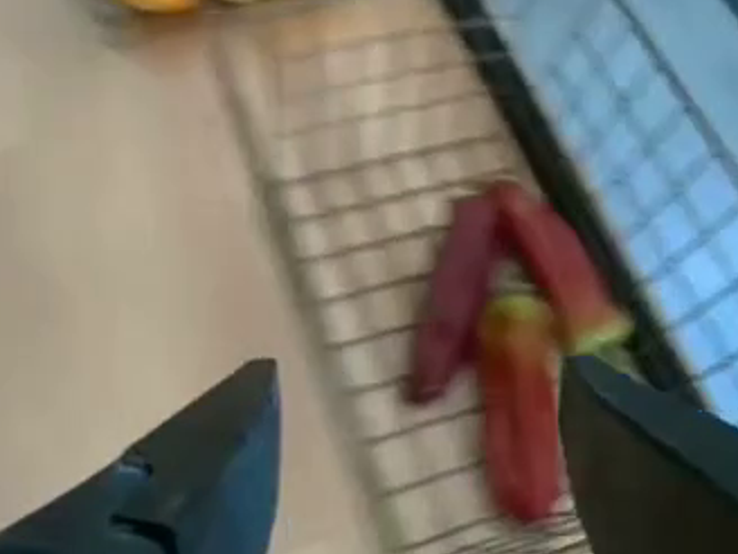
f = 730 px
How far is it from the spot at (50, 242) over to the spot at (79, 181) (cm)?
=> 4.5 centimetres
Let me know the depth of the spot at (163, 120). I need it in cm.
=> 47.2 centimetres
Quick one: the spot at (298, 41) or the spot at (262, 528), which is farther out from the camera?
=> the spot at (298, 41)
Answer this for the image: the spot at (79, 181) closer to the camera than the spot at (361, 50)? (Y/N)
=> Y
